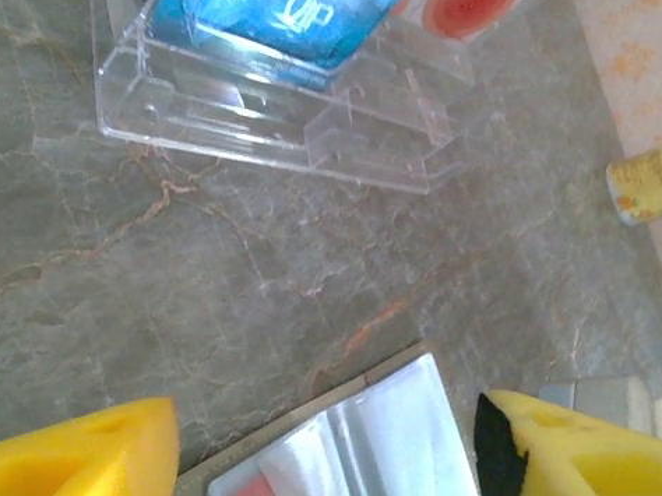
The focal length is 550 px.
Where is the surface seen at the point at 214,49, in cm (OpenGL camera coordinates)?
(-4.2, 7.1, -19.3)

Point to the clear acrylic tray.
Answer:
(257, 119)

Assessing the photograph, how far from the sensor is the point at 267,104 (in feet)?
0.775

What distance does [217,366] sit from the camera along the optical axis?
7.66 inches

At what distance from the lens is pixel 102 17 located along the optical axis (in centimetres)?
19.6

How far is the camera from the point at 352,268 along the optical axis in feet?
0.852

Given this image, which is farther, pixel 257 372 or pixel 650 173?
pixel 650 173

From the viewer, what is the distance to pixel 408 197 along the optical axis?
1.020ft

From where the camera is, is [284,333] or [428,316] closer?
[284,333]

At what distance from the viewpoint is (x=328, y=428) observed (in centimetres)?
21.8

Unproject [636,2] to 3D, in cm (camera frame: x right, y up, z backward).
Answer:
(41.7, 33.6, -73.5)

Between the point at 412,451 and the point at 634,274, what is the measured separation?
43.6 centimetres

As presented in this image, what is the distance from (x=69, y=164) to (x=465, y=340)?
227 mm

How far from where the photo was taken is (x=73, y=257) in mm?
168

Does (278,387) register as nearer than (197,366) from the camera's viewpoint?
No

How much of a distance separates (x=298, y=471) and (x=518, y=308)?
8.68 inches

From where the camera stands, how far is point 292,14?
19.6cm

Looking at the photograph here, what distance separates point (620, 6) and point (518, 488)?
2.825ft
